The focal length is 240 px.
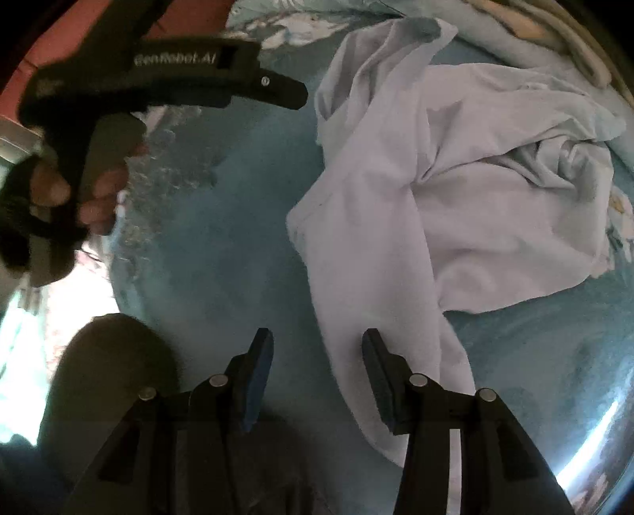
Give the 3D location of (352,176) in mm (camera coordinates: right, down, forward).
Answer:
(19, -48, 118)

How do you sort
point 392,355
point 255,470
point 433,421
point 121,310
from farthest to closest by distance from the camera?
point 121,310 > point 255,470 > point 392,355 > point 433,421

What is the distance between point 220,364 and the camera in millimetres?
177

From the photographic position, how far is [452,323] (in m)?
0.133

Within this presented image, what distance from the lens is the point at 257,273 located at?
182 millimetres

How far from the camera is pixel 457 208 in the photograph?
13.6cm

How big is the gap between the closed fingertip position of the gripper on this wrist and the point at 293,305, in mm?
44

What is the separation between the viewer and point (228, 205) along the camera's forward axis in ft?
0.669

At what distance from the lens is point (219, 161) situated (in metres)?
0.223

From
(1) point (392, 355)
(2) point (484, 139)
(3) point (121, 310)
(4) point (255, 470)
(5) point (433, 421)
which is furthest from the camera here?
(3) point (121, 310)

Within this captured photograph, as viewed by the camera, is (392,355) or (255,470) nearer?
(392,355)

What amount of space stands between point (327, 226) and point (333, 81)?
10.7 cm

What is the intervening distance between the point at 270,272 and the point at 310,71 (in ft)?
0.801

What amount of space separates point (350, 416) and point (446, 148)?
0.188 meters

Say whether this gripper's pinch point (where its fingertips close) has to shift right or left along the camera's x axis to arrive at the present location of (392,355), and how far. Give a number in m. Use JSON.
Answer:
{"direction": "right", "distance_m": 0.030}

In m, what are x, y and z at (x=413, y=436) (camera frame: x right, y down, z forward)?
(0.028, 0.048, 0.053)

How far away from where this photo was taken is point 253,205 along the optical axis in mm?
196

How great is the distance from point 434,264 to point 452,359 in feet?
0.196

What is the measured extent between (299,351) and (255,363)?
77 millimetres

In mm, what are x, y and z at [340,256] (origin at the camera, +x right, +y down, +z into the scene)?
(13, -7, 124)

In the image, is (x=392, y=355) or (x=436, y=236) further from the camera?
(x=436, y=236)

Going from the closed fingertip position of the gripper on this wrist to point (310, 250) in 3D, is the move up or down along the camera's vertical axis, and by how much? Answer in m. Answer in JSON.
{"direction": "up", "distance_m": 0.047}

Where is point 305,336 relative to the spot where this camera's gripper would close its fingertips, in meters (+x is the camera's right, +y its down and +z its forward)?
(-0.008, 0.009, 0.032)

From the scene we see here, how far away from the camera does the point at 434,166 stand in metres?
0.130

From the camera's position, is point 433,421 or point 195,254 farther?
point 195,254

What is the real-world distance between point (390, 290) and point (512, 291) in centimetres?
9.1

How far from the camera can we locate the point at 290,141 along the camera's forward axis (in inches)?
7.82
